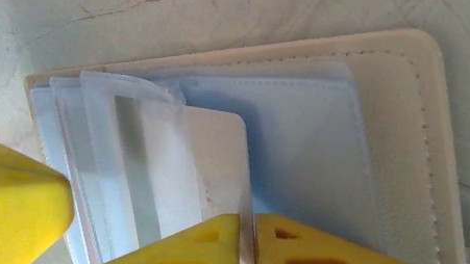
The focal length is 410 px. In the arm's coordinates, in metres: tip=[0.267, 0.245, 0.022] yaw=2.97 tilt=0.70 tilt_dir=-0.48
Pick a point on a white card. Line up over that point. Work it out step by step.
White card: pixel (218, 159)
Where the gripper would land: (278, 212)
Offset right in the image: about -0.012 m
Offset up in the image: about 0.014 m
Image right, in the arm's axes = (cos(yaw), sin(yaw)) = (cos(2.97), sin(2.97)) = (-0.985, 0.171)
Image up, in the arm's axes = (-sin(yaw), cos(yaw)) = (-0.171, -0.985)
Move = offset right * image right + offset up * image up = -0.012 * (-0.985, 0.171) + 0.014 * (-0.171, -0.985) = (0.009, -0.016) m
Target = tip + move = (0.267, 0.245) + (0.009, -0.016) = (0.276, 0.229) m
Distance to move = sqrt(0.009^2 + (-0.016)^2) = 0.018 m
Lined up before moving (within 0.02 m)? 0.018 < 0.02, so yes
